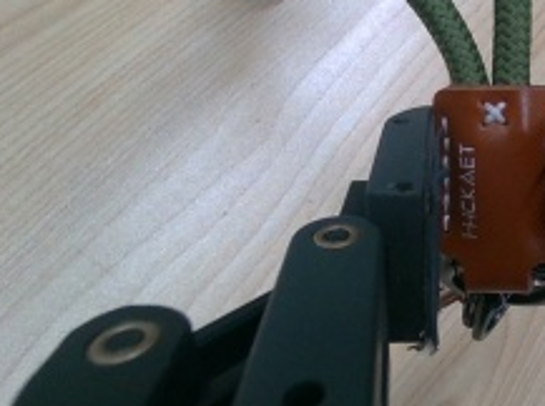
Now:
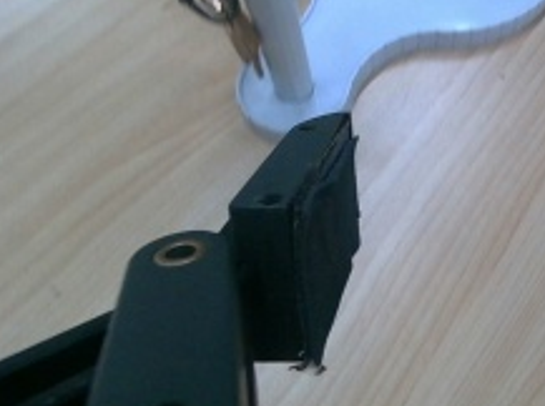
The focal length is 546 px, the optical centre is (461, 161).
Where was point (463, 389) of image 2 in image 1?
hidden
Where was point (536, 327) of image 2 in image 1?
hidden
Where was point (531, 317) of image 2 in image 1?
hidden
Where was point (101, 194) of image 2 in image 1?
out of view
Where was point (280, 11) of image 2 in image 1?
out of view
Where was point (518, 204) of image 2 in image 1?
hidden
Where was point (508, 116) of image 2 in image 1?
out of view
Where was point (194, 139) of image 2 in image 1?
out of view
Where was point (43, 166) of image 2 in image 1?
out of view
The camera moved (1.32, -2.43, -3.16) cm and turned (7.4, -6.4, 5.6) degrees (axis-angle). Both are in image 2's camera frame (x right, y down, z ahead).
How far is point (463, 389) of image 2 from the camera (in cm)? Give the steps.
Match in image 1: hidden, so can't triangulate
Depth ≈ 24.2 cm
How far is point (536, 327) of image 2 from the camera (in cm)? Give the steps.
Match in image 1: hidden, so can't triangulate
Depth ≈ 25.7 cm
